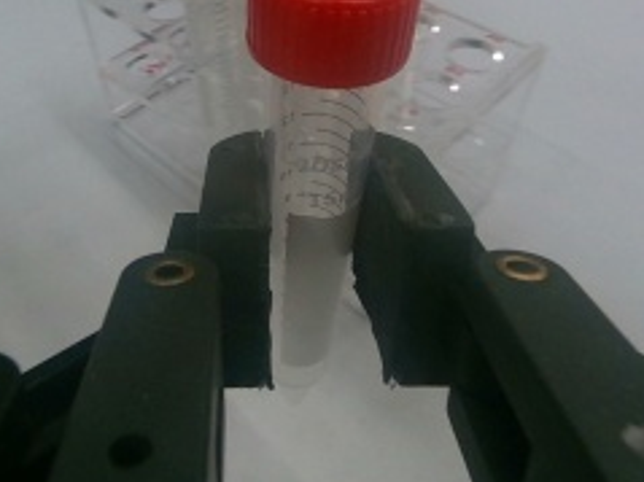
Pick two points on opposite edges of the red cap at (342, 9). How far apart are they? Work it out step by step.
Physical size ≈ 1.7 cm
Edges: (249, 9), (416, 9)
Apparent size = 416 - 249 = 167 px
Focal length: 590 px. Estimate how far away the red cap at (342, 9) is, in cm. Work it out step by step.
Distance = focal length × physical size / apparent size = 590 × 1.7 / 167 = 6.0 cm
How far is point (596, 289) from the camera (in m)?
0.209
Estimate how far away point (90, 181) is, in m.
0.253
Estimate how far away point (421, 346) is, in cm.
7.9
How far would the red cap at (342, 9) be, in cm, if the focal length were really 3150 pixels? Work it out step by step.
Distance = focal length × physical size / apparent size = 3150 × 1.7 / 167 = 32.1 cm
